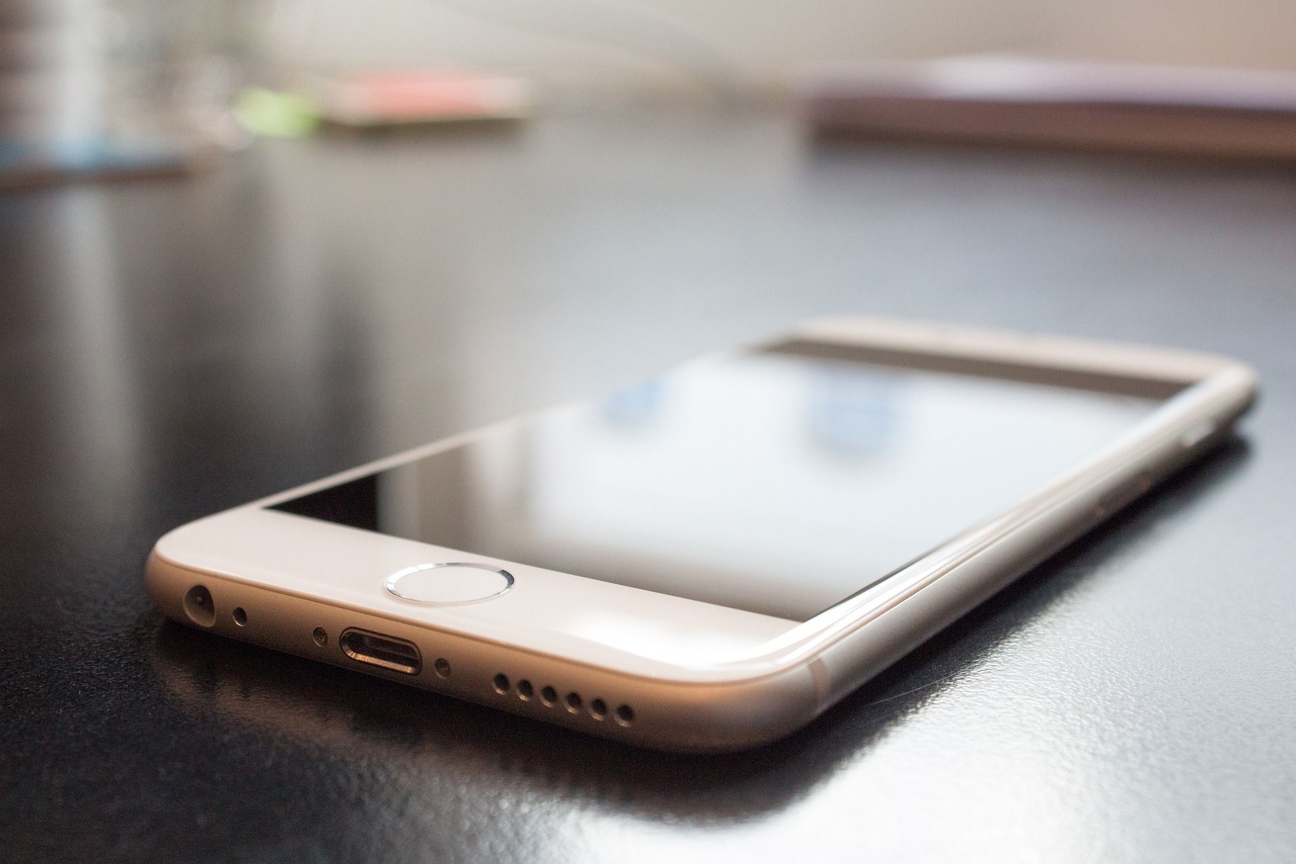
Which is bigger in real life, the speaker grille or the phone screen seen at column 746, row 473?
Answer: The phone screen
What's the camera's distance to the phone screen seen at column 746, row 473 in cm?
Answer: ~25 cm
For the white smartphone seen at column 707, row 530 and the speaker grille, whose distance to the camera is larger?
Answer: The white smartphone
